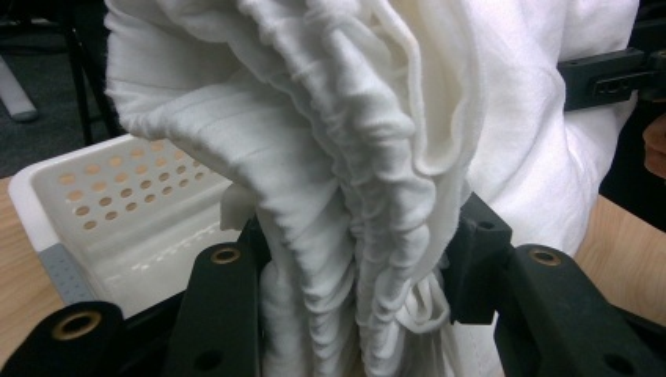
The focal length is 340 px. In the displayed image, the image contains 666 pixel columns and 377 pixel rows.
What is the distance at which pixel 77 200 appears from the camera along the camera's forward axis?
0.767 feet

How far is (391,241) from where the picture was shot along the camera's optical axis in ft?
0.22

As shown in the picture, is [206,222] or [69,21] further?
[69,21]

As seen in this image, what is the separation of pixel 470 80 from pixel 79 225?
282 millimetres

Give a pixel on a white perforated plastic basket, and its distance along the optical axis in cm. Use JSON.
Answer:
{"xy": [101, 204], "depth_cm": 24.9}

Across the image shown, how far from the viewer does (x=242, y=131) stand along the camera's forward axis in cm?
6.8

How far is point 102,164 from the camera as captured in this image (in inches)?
9.17

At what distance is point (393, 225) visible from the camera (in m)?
0.06

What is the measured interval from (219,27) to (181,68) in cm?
1.4

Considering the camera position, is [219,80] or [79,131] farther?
[79,131]

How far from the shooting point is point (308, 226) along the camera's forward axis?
7.0 cm

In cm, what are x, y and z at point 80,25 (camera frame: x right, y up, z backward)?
(-55.9, 36.1, -75.0)

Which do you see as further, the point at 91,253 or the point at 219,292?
the point at 91,253

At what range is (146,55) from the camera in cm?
6.8

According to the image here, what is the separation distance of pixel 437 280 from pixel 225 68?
0.07 metres

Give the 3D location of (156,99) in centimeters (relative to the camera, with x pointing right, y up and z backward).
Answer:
(-3.7, 1.9, -7.1)

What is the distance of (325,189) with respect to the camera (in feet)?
0.23

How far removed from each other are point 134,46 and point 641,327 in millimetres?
109
